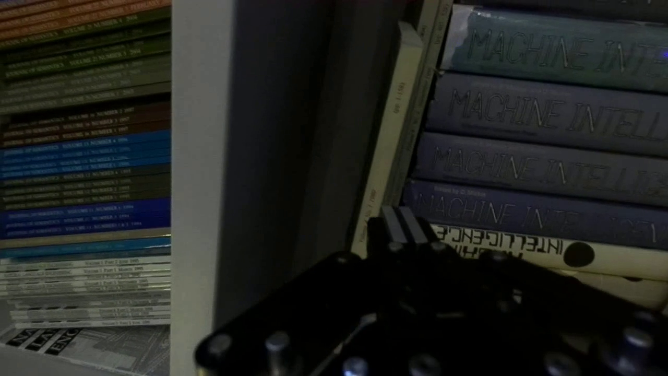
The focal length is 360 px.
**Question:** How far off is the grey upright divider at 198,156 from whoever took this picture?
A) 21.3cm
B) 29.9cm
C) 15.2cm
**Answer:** C)

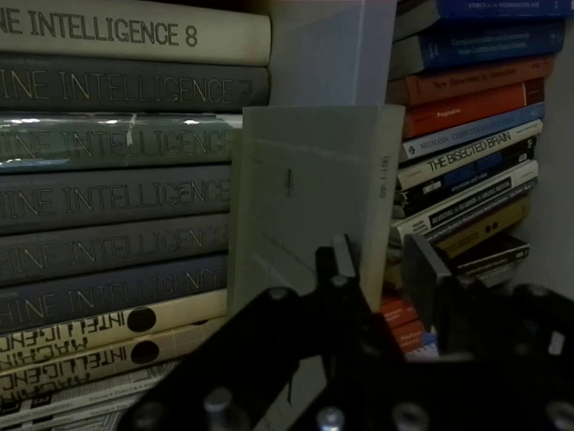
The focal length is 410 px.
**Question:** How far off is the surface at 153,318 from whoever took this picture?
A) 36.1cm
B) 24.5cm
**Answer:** A)

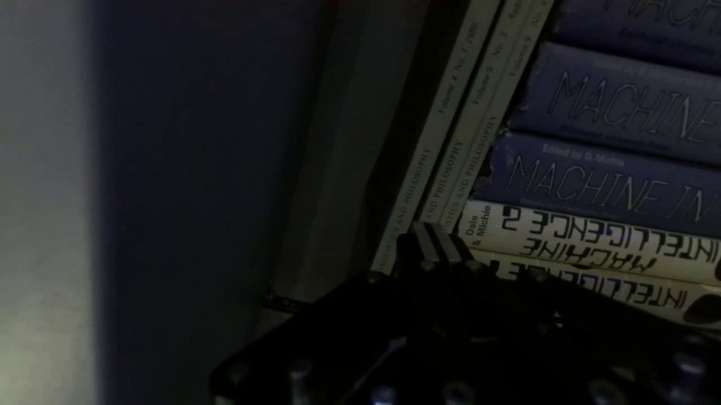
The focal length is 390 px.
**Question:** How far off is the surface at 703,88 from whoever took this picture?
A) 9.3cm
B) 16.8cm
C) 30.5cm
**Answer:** B)

